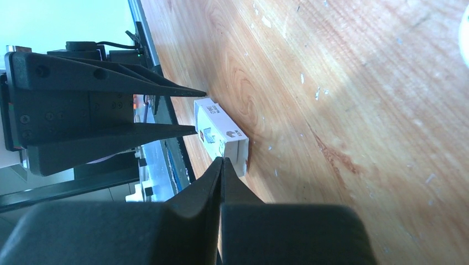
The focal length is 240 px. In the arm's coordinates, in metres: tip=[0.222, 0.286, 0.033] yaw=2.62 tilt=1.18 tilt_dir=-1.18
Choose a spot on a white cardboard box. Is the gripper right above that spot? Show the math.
White cardboard box: at (223, 139)
Going straight down, the gripper lands at: (244, 158)
Gap right in the image: about 0.000 m
Gap up in the image: about 0.015 m
Image right, in the arm's axes = (cos(yaw), sin(yaw)) = (cos(2.62), sin(2.62)) = (-0.867, 0.498)
Image up, in the arm's axes = (-sin(yaw), cos(yaw)) = (-0.498, -0.867)
Move = gap right * image right + gap up * image up = 0.000 * (-0.867, 0.498) + 0.015 * (-0.498, -0.867) = (-0.007, -0.013) m
Target = tip + move = (0.222, 0.286) + (-0.007, -0.013) = (0.215, 0.273) m
Length of the move = sqrt((-0.007)^2 + (-0.013)^2) = 0.015 m
Lined up (within 0.02 m)? 0.015 < 0.02, so yes
